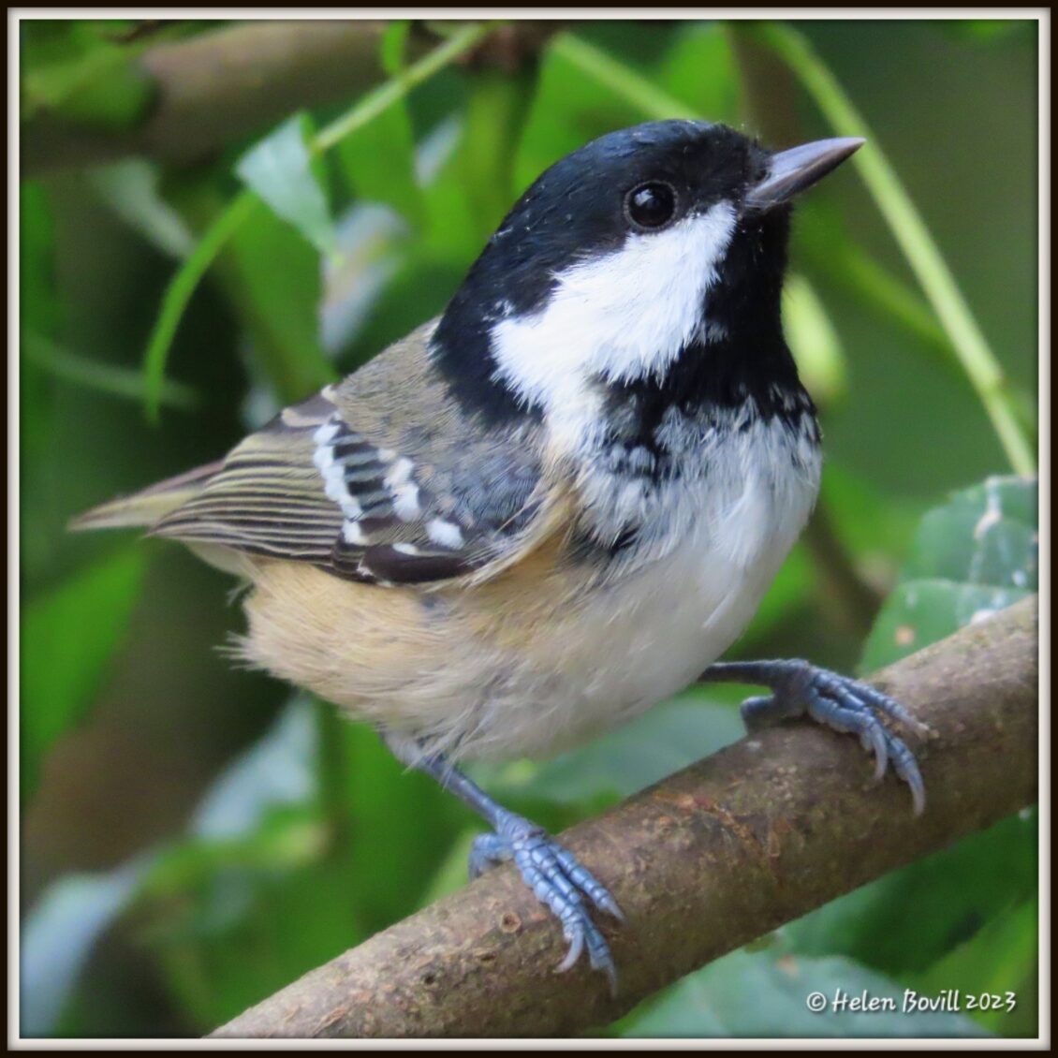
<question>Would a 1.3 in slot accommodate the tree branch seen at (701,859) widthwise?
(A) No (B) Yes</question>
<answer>(B) Yes</answer>
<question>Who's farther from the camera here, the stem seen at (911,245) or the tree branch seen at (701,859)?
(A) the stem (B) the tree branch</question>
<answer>(A) the stem</answer>
